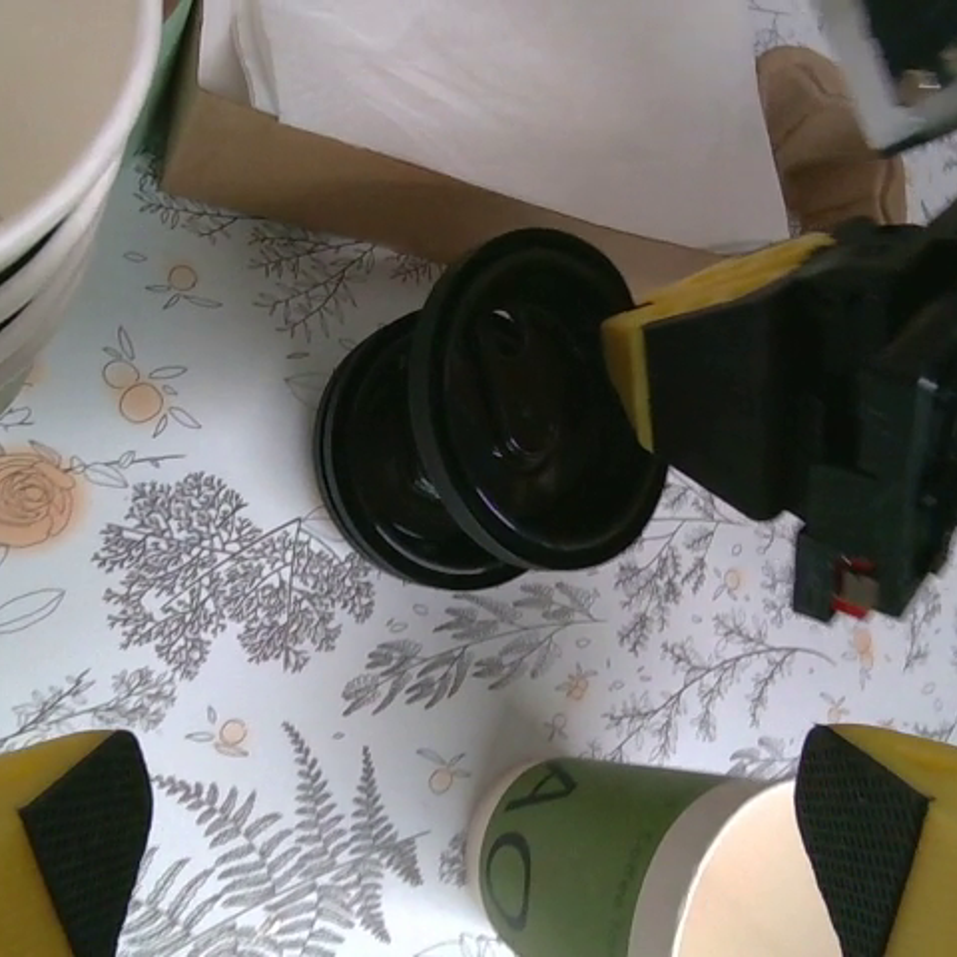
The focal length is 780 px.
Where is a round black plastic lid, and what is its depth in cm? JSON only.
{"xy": [533, 457], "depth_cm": 20.3}
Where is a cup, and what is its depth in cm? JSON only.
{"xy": [599, 858], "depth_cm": 20.1}
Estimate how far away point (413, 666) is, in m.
0.264
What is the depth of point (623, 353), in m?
0.200
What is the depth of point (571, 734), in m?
0.291
